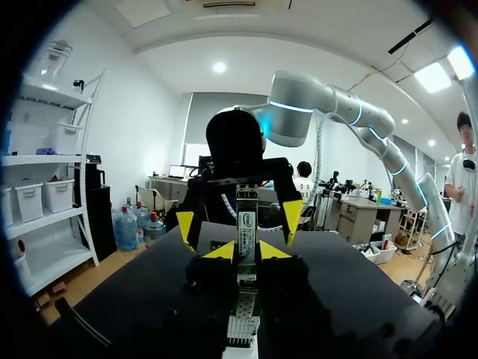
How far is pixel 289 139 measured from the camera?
31.0 cm

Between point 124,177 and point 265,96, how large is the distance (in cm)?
296.8

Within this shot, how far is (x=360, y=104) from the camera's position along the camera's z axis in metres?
0.30

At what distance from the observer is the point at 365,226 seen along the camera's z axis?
1516 mm

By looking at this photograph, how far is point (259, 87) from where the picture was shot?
257.2 cm

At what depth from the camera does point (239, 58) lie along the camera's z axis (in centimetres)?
171.4

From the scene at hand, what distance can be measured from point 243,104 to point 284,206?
321.4 centimetres

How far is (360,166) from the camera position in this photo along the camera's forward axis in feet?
9.15

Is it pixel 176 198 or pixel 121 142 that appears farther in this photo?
pixel 176 198

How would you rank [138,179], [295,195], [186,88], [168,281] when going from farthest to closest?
[186,88] > [138,179] > [168,281] > [295,195]

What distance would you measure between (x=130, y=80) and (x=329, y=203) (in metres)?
3.48

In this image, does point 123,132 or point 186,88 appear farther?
point 186,88

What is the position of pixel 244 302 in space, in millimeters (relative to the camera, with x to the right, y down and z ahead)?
(-2, 97, 100)

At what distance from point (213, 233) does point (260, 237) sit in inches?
6.77

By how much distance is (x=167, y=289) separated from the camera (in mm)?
229

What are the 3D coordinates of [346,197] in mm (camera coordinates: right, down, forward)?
(1407, 200, 1876)

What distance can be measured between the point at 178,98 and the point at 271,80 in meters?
2.03

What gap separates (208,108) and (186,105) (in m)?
0.54

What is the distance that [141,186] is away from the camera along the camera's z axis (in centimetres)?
217.7

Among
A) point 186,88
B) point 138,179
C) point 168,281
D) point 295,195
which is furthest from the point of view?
point 186,88

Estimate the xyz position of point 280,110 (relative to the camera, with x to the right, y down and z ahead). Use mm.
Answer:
(67, -144, 284)

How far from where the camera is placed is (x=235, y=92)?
286.7cm

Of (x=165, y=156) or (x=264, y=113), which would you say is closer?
(x=264, y=113)
